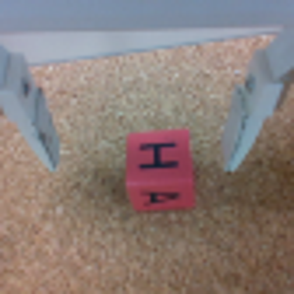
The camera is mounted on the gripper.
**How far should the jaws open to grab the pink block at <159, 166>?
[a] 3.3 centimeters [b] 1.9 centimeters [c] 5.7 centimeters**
a

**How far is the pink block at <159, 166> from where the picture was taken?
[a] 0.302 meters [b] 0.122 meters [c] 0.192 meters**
c

